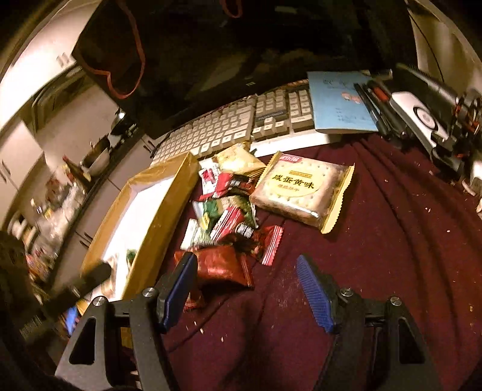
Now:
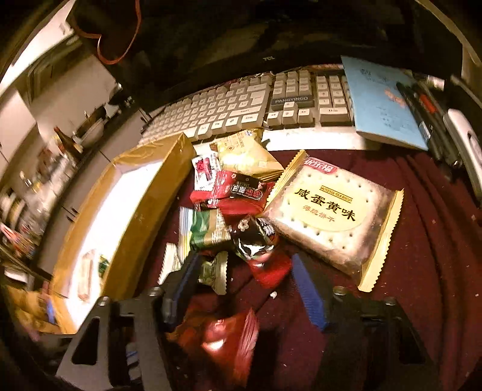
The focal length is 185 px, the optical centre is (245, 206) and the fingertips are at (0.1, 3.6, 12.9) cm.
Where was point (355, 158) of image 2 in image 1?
[321, 150]
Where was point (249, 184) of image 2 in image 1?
[242, 179]
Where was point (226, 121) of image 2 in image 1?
[222, 139]
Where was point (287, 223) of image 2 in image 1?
[267, 197]
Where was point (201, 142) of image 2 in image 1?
[204, 158]
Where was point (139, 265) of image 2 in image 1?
[160, 255]
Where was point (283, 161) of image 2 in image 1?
[265, 161]
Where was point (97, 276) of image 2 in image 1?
[123, 270]
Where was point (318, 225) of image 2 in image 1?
[288, 194]
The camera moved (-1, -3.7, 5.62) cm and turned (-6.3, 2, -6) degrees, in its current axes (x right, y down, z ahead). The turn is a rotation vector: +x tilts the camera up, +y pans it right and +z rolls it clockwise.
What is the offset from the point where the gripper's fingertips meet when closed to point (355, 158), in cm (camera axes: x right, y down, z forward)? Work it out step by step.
Match in image 1: (321, 150)
Lens distortion: too large to triangulate
Depth by eye ≈ 14.8 cm
Right of the camera ≈ 10.4 cm
Down from the camera ≈ -4.6 cm
Offset = (right, down, depth) - fingertips = (10.4, -4.6, 14.8) - (0.1, 3.6, 12.9) = (10.3, -8.2, 1.9) cm
Between the fingers? no
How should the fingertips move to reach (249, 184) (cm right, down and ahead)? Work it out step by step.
Match in image 1: (242, 179)
Lens distortion: small
With the camera's turn undone = (242, 179) rotated by (6.3, -2, 6) degrees = (239, 157)
Parallax in y = 157 - 184 = -27 px
Pixels from centre = 157 - 206 = -49 px
Depth = (focal length × move down - pixels from centre × move ahead) / parallax = (185 × (-3.7) - (-49) × 5.62) / (-27) = (-684.5 - (-275.38)) / (-27) = -409.12 / (-27) = 15.2 cm
Right of the camera = (x - centre x) × depth / focal length = (249 - 245) × 15.2 / 185 = 0.3 cm
Down from the camera = (y - centre y) × depth / focal length = (184 - 206) × 15.2 / 185 = -1.8 cm
Offset = (right, down, depth) - fingertips = (0.3, -1.8, 15.2) - (0.1, 3.6, 12.9) = (0.2, -5.4, 2.3) cm
Between the fingers? no
